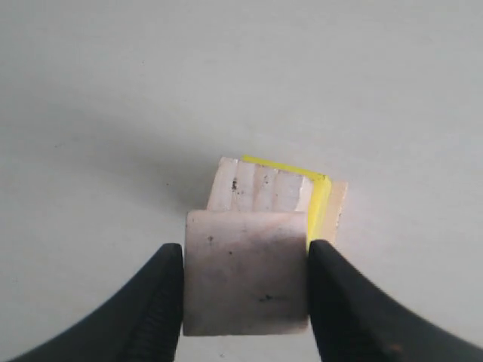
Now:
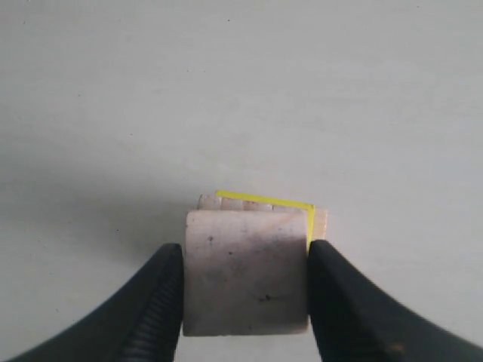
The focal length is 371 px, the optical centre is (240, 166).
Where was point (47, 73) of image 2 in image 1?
[117, 42]
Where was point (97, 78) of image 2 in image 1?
[159, 48]
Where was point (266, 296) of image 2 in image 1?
moved
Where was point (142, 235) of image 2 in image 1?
[187, 192]
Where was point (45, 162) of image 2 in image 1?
[112, 121]
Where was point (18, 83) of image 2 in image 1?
[93, 50]
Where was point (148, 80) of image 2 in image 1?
[202, 51]
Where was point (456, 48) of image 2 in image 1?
out of view
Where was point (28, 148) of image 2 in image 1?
[99, 108]
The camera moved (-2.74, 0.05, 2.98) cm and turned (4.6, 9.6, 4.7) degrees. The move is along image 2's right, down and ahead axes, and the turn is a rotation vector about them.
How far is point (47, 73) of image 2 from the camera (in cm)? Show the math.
Match in image 1: (117, 42)
Lens distortion: small
Without the rotation = (117, 42) rotated by (-4.6, -9.6, -4.7) degrees = (38, 80)
Shift in x = 38 - 47 = -9 px, too small to triangulate
Depth ≈ 42.6 cm
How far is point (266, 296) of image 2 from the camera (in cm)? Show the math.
Match in image 1: it moved, so can't triangulate
Depth ≈ 11.4 cm
